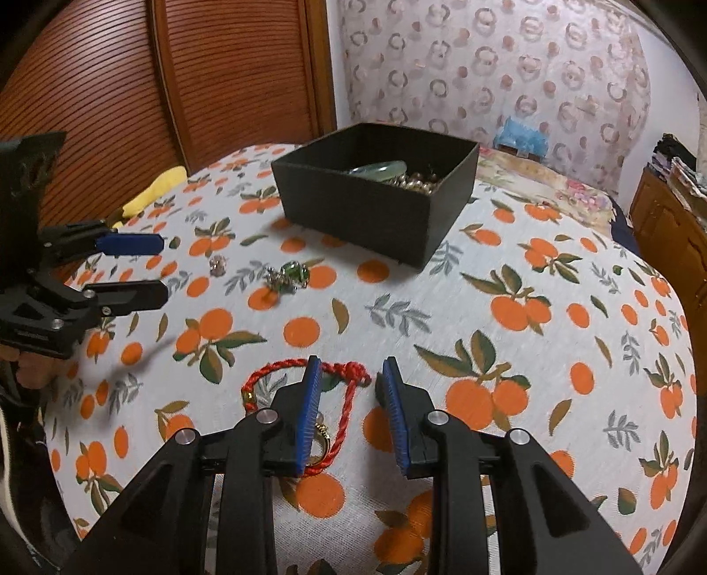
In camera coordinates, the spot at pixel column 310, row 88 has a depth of 101.9cm.
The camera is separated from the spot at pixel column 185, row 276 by 19.4cm.
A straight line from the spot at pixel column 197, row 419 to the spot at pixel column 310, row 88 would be 141.1cm long.
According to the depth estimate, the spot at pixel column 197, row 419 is 11.9cm from the camera.
